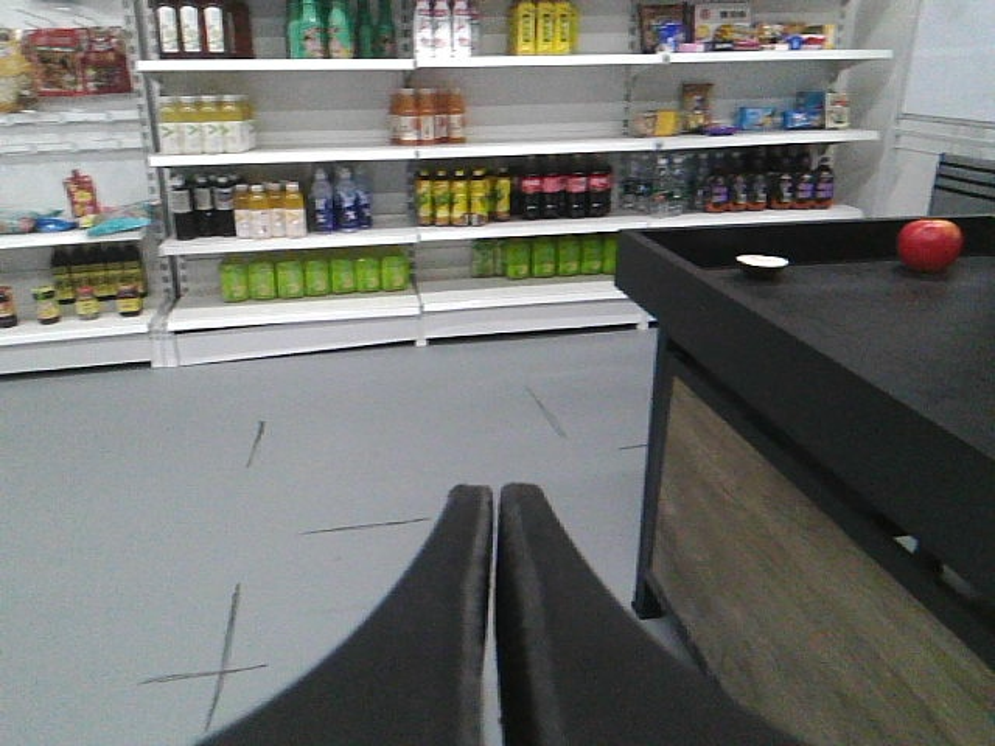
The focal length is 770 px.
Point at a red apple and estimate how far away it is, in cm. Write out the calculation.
Position in the image: (930, 241)
Edge pixels: (930, 219), (930, 272)
Apparent size = 272 - 219 = 53 px
True size: about 8.8 cm
Depth = focal length * true size / apparent size = 770 * 8.8 / 53 = 127.8 cm
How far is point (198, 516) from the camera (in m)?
1.87
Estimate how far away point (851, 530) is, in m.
0.83
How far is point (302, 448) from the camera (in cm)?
218.7
